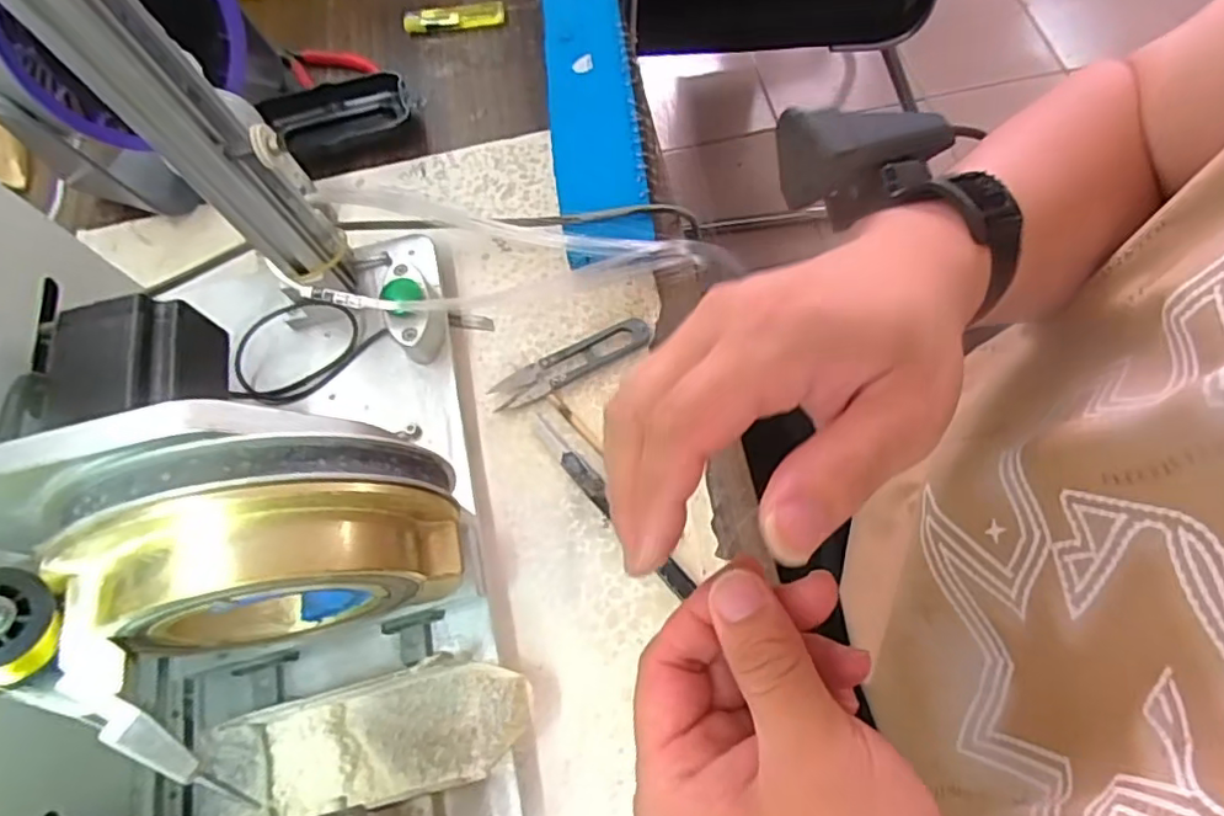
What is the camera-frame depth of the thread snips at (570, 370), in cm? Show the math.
Opposite edges: (490, 404), (650, 327)
Real size across the line of sight ≈ 10.9 cm
Size in pixels = √((650 - 490)² + (404 - 327)²) = 178 px
Focal length ≈ 700 px
Depth = focal length × real size / size in pixels = 700 × 10.9 / 178 = 42.9 cm
